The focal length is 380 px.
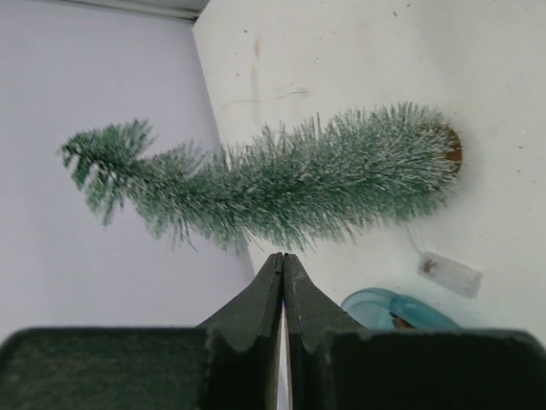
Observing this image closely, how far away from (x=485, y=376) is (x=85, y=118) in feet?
2.83

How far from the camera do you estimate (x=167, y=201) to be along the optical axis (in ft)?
0.95

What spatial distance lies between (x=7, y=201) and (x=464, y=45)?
0.75 m

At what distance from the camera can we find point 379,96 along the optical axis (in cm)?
53.7

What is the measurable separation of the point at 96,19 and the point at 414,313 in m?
0.86

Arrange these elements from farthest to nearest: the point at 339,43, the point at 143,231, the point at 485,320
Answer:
the point at 143,231 → the point at 339,43 → the point at 485,320

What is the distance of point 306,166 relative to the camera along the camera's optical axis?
0.34 meters

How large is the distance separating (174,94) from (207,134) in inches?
4.61

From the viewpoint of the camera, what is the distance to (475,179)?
445 millimetres

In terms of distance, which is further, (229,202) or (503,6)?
(503,6)

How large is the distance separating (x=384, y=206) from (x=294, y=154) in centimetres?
12.6

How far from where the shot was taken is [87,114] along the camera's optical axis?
77.7 cm

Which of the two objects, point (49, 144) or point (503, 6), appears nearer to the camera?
point (503, 6)

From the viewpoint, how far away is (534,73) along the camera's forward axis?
1.249 feet

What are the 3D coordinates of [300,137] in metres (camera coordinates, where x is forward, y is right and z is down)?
(0.357, 0.026, -0.064)

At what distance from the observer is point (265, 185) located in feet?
1.06

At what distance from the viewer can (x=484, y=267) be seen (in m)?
0.45

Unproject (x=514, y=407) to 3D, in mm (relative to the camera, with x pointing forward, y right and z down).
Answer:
(28, 19, 16)

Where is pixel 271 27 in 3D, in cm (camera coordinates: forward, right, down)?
(70.1, -0.2, -32.8)

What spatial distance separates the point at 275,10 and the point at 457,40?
0.36 meters

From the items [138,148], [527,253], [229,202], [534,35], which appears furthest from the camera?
[527,253]

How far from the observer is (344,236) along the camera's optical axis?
2.078 feet

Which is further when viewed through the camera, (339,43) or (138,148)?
(339,43)
